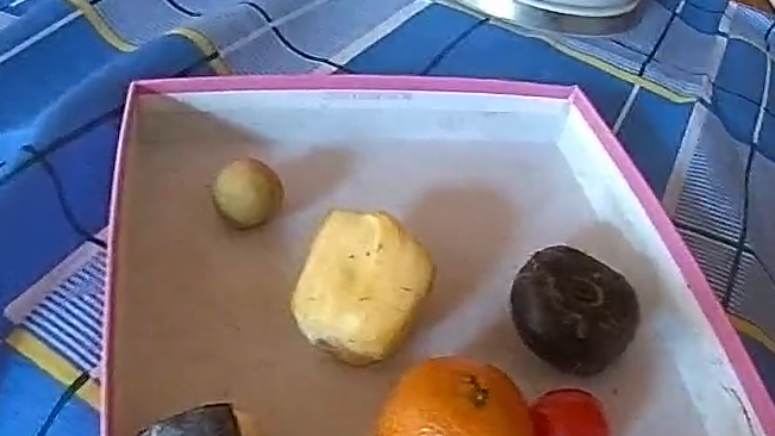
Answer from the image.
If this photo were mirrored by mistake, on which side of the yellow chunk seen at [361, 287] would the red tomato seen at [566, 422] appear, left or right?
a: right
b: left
b

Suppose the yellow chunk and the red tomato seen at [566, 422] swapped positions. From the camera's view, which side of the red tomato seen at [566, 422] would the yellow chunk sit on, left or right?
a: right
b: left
a

